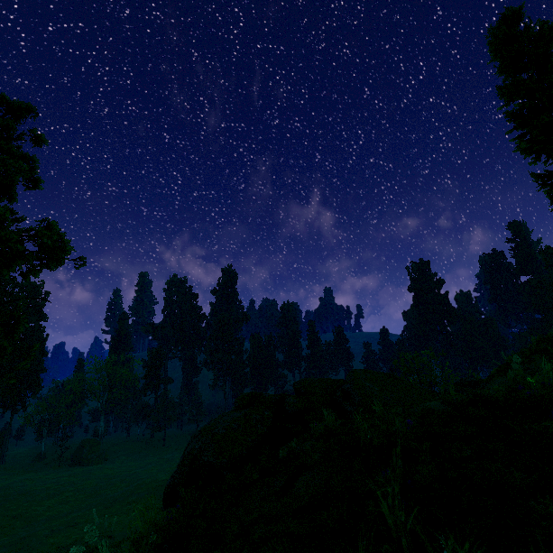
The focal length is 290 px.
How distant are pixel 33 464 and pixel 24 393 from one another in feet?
53.6

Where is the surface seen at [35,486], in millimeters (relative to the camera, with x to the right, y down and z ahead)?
(-39818, 34681, 47587)

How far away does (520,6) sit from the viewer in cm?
1552

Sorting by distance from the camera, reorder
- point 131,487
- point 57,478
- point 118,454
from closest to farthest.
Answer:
point 131,487 → point 57,478 → point 118,454

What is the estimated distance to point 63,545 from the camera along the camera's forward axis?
25902mm

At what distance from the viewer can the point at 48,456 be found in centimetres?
6835

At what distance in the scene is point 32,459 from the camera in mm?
65837

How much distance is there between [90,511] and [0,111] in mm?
42821

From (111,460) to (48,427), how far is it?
58.0ft

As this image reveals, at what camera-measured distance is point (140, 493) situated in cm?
3814

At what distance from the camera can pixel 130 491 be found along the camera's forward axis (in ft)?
129

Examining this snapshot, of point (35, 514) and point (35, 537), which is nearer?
point (35, 537)

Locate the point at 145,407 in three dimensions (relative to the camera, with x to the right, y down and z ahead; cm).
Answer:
(-3609, 3595, 7926)

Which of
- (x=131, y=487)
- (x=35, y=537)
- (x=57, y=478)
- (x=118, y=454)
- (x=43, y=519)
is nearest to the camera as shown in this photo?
(x=35, y=537)

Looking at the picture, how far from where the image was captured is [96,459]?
212 ft

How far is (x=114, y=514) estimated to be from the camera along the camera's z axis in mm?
33387

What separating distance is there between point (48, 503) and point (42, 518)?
20.2 ft

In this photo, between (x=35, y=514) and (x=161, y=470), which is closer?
(x=35, y=514)

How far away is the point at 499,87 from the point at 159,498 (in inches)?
1995

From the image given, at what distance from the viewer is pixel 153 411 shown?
257ft

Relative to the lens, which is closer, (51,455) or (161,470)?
(161,470)

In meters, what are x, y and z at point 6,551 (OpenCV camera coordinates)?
(-23.83, 24.26, 25.45)

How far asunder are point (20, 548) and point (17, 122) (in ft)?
119
